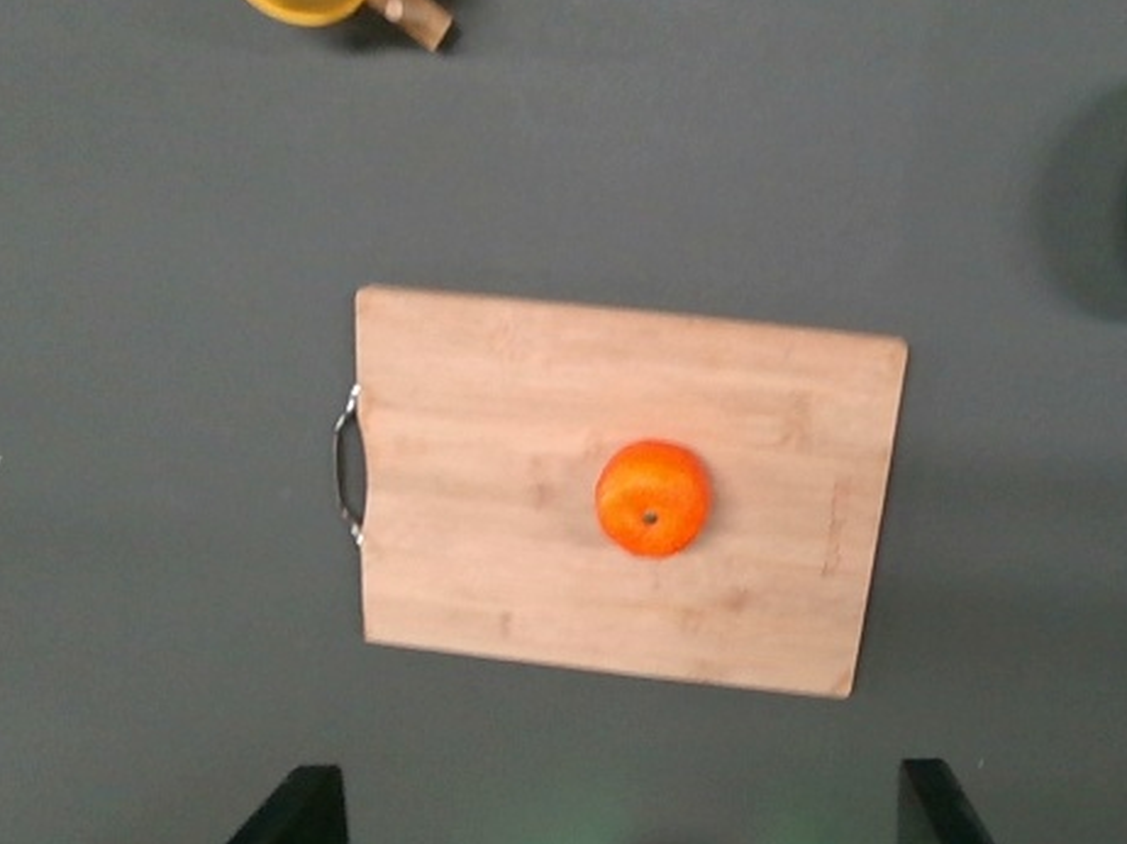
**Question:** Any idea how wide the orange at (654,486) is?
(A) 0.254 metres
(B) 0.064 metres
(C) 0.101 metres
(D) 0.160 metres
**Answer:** B

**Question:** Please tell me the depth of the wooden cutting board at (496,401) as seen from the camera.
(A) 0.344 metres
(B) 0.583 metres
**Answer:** B

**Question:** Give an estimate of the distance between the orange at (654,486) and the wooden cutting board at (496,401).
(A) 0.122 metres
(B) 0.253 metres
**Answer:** A

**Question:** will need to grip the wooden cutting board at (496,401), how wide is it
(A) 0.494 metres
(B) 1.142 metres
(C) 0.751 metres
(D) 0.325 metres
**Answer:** D

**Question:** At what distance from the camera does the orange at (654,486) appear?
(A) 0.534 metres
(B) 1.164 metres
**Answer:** A

